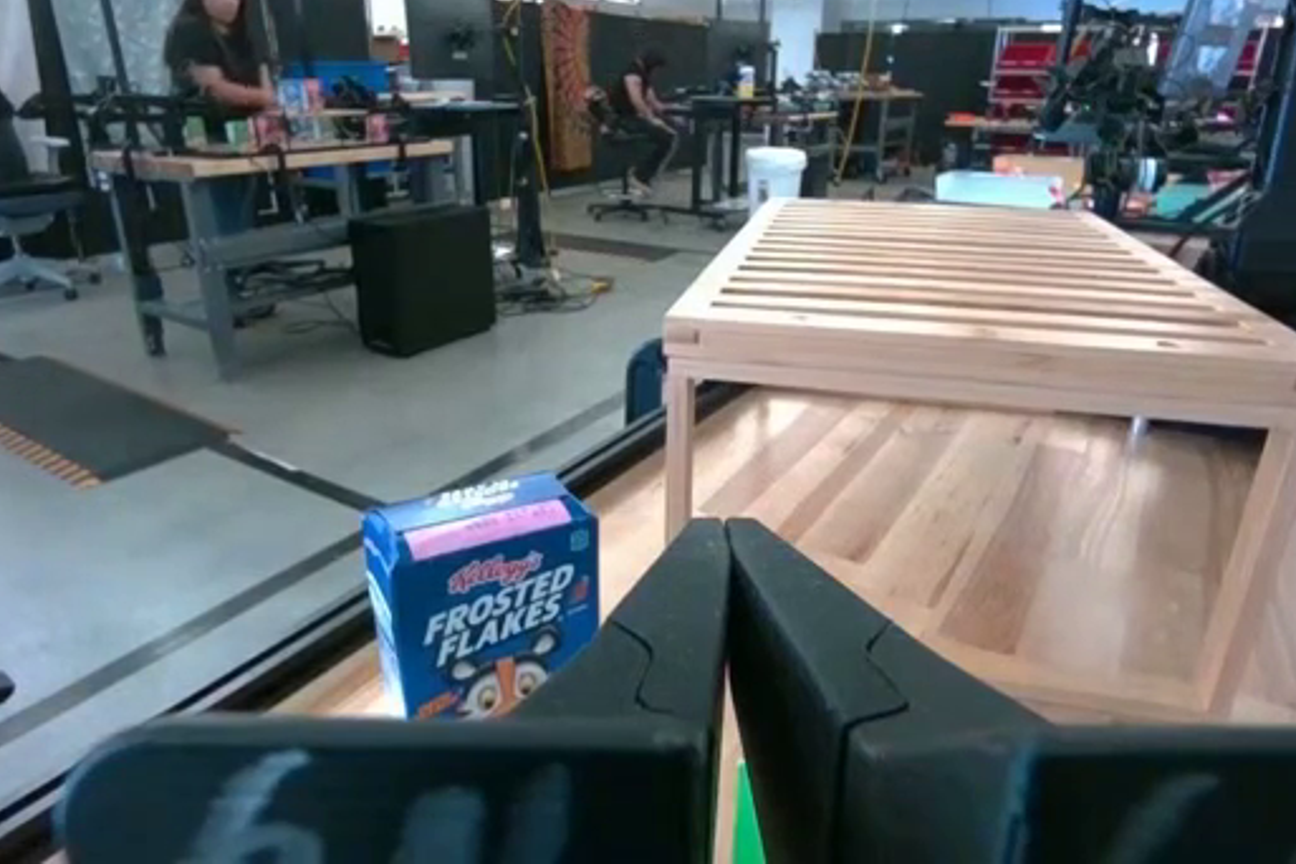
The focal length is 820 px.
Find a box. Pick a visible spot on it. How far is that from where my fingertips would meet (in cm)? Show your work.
Where the fingertips would meet: at (733, 559), depth ≈ 11.0 cm
Box: at (481, 552), depth ≈ 26.2 cm
Forward = object depth − fingertip depth = 26.2 − 11.0 = 15.2 cm
Right of the fingertips ≈ -6.6 cm
Down from the fingertips ≈ 2.4 cm
Straight-line distance = √(forward² + right² + down²) = √(15.2² + (-6.6)² + 2.4²) = 16.7 cm
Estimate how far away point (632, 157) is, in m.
5.895
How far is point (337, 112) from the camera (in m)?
3.472
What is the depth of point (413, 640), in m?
0.258
